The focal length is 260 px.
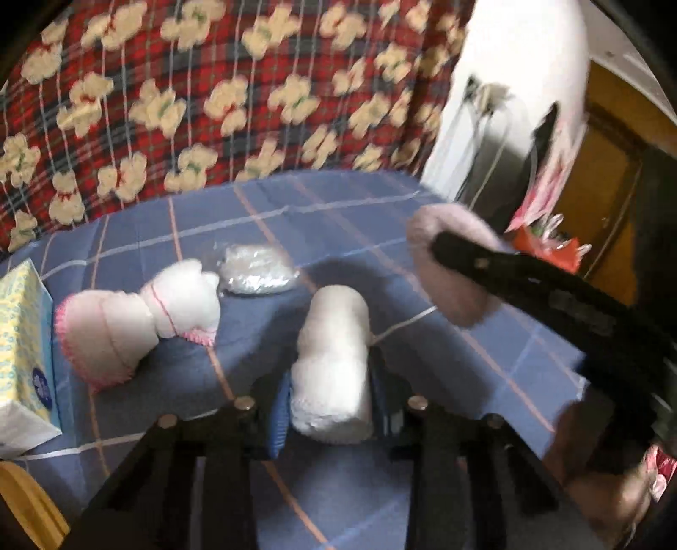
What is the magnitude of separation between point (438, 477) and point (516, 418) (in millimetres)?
163

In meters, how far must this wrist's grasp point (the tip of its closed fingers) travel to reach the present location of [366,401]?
0.043

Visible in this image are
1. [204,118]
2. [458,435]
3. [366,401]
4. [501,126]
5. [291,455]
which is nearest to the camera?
[458,435]

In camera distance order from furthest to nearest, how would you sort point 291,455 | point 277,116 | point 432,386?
point 277,116
point 432,386
point 291,455

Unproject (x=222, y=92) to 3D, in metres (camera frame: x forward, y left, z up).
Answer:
(0.230, 0.135, 0.245)

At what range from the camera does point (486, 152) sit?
581mm

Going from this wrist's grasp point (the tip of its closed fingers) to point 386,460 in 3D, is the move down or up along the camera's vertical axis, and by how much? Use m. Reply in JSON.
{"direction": "down", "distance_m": 0.061}

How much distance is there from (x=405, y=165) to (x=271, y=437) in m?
0.542

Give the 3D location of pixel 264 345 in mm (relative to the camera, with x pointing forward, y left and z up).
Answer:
(161, 43, -36)

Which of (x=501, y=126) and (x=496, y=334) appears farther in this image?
(x=501, y=126)

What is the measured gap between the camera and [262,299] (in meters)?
0.188

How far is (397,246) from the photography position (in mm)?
278

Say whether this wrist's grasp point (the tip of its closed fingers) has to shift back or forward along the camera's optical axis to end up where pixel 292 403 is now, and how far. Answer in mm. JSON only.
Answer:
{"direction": "back", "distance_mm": 40}

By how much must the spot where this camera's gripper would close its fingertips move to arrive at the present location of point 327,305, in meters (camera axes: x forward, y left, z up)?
(0.000, 0.002, 0.027)

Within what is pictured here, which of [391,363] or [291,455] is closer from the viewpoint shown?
[291,455]

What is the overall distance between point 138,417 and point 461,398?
20.9 centimetres

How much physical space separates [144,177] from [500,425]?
395 mm

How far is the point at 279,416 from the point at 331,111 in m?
0.405

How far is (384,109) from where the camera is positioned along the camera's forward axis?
373 mm

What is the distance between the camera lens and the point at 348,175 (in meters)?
0.412

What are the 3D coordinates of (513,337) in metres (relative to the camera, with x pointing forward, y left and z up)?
(0.209, -0.182, -0.048)

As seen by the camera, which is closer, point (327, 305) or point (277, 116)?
point (327, 305)

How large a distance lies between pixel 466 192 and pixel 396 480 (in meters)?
0.773

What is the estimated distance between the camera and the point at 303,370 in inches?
3.87

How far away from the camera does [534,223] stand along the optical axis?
897 millimetres

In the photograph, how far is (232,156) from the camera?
12.09 inches

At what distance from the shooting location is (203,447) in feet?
0.211
